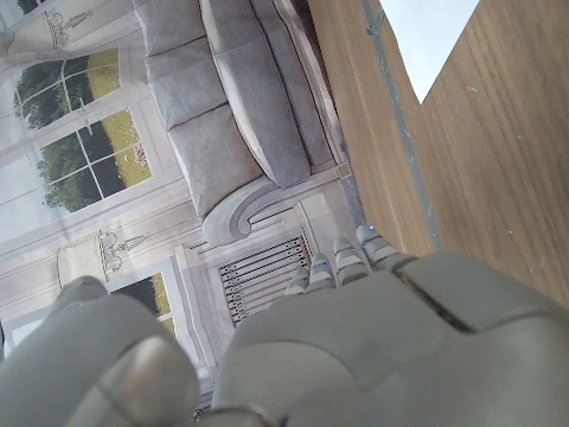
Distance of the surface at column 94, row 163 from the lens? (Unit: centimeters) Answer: 56.5 cm
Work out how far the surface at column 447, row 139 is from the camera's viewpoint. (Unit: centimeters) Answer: 21.4 cm
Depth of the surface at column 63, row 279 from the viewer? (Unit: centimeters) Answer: 55.1 cm
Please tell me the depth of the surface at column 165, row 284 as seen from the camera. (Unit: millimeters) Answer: 535 mm
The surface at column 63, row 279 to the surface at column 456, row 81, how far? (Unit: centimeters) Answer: 73.7 cm
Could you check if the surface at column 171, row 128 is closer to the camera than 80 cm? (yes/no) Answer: Yes
